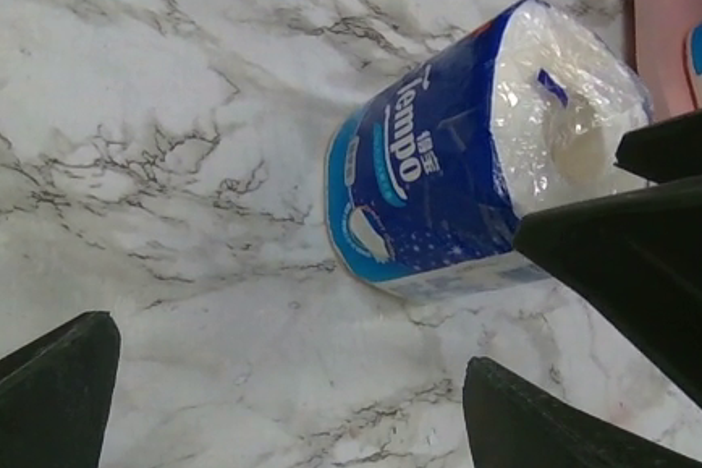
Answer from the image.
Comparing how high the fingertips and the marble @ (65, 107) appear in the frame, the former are lower.
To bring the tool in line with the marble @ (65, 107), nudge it left.
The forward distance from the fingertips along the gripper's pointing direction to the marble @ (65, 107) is 6 in.
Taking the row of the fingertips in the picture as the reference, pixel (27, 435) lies below it.
